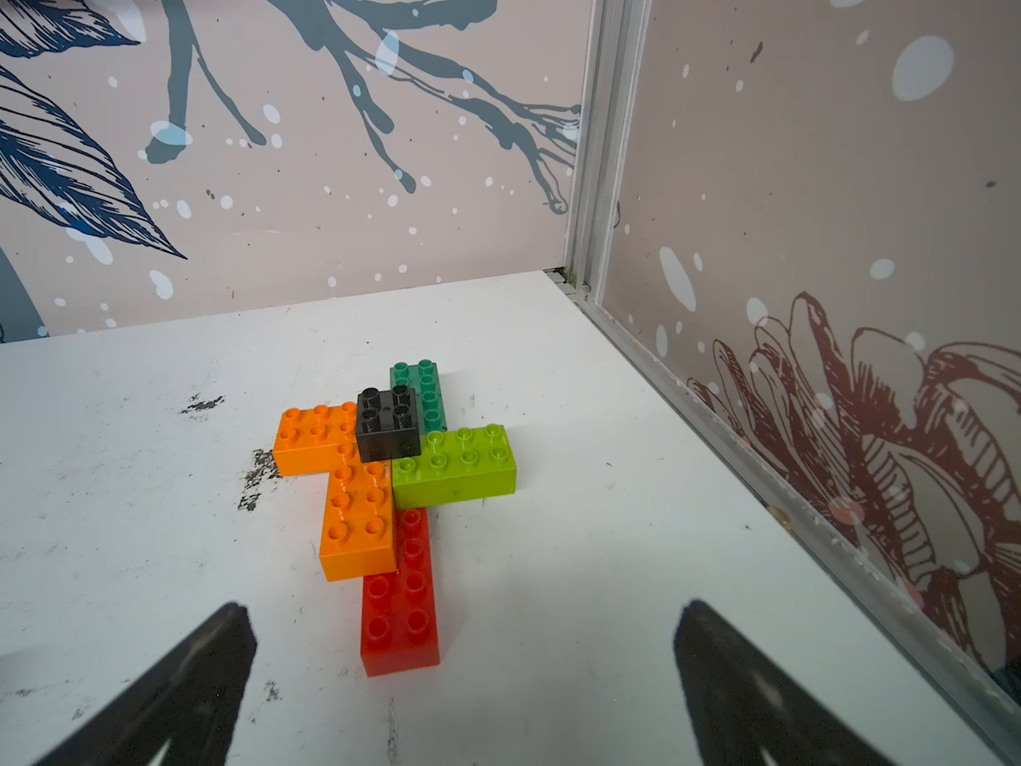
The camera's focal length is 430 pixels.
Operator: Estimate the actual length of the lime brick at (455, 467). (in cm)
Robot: 6.2 cm.
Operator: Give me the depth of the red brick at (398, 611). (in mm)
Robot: 187 mm.
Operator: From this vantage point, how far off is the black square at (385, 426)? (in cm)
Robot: 22.3 cm.
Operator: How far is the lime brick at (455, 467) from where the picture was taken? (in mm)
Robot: 224 mm.
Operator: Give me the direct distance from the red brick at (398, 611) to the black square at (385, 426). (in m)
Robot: 0.081 m.
